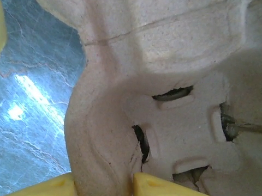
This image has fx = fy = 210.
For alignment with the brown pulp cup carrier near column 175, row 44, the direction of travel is right.
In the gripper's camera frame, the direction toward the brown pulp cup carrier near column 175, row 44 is up.
